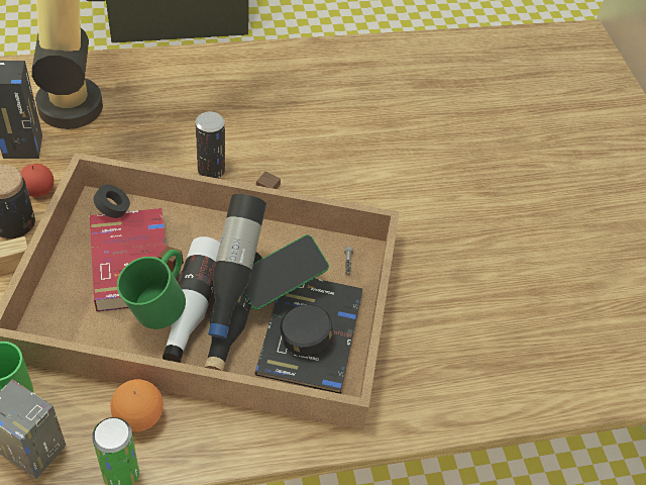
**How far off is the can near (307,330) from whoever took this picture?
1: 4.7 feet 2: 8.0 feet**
1

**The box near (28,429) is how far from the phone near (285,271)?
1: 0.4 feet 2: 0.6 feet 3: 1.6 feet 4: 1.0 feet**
3

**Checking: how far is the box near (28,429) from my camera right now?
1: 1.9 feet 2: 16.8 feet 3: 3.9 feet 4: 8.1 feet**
3

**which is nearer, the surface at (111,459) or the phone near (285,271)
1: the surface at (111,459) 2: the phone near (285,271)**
1

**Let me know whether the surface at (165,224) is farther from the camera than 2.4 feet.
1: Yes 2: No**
1

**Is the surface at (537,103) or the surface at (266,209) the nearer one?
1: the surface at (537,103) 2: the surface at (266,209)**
2

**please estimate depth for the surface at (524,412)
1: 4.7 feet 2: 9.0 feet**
1

